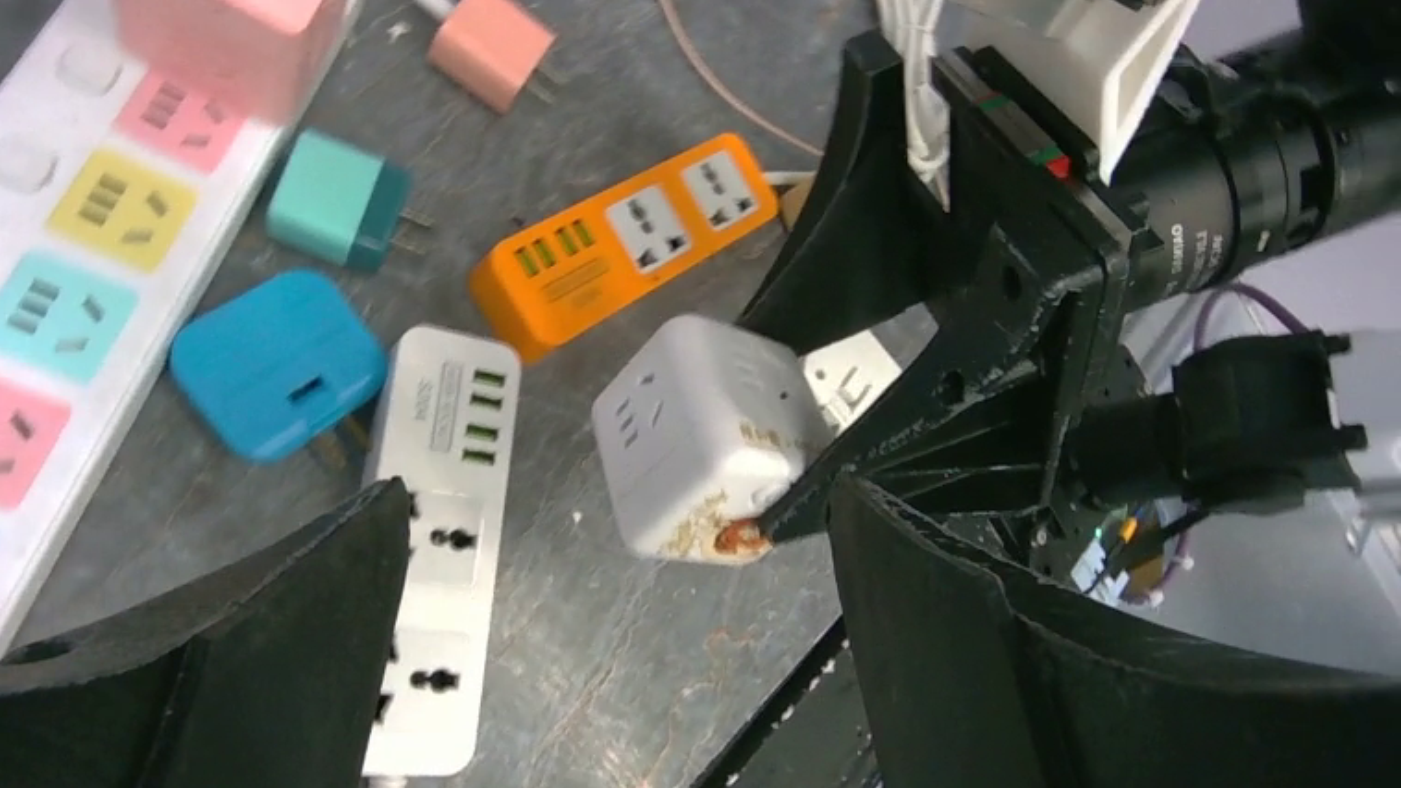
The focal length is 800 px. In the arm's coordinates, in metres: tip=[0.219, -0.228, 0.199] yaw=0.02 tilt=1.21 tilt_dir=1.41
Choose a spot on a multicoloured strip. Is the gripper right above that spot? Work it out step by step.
Multicoloured strip: pixel (17, 300)
Where the gripper would land: (413, 569)
Error right in the image ≈ -0.135 m
Error up in the image ≈ 0.075 m
Image right, in the arm's axes = (cos(yaw), sin(yaw)) = (cos(0.02), sin(0.02)) = (1.000, 0.020)
Image up, in the arm's axes = (-sin(yaw), cos(yaw)) = (-0.020, 1.000)
Move = error right × image right + error up × image up = -0.135 × (1.000, 0.020) + 0.075 × (-0.020, 1.000) = (-0.137, 0.072) m
Goal = tip + move = (0.219, -0.228) + (-0.137, 0.072) = (0.082, -0.156) m
Length of the move = √((-0.137)² + 0.072²) = 0.155 m
Lined up (within 0.02 m)? 0.155 ≥ 0.02, so no
